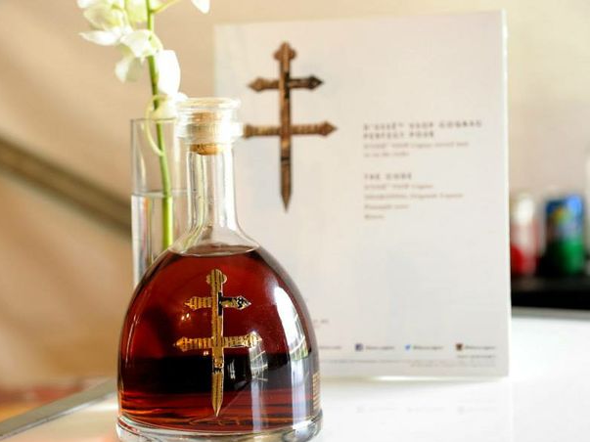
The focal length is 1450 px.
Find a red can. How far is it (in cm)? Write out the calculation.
Location: (523, 235)
Edge pixels: (522, 193), (523, 275)
Apparent span = sqrt((523 - 522)^2 + (275 - 193)^2) = 82 px
Physical span: about 12.4 cm
Distance from the camera = focal length * physical span / apparent span = 1450 * 12.4 / 82 = 219.3 cm
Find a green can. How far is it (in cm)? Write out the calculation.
Location: (565, 236)
Edge pixels: (565, 196), (565, 275)
Apparent span = 275 - 196 = 79 px
Physical span: about 11.9 cm
Distance from the camera = focal length * physical span / apparent span = 1450 * 11.9 / 79 = 218.4 cm
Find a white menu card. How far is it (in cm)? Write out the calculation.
Location: (385, 185)
Edge pixels: (339, 21), (435, 373)
Apparent span = sqrt((435 - 339)^2 + (373 - 21)^2) = 365 px
Physical span: about 26.9 cm
Distance from the camera = focal length * physical span / apparent span = 1450 * 26.9 / 365 = 106.9 cm
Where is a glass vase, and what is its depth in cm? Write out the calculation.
Location: (156, 191)
Edge pixels: (136, 283), (159, 120)
Apparent span = sqrt((159 - 136)^2 + (283 - 120)^2) = 165 px
Physical span: about 11.5 cm
Distance from the camera = focal length * physical span / apparent span = 1450 * 11.5 / 165 = 101.1 cm
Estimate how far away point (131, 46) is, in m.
0.967
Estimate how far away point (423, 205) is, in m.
1.061
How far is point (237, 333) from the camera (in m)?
0.886
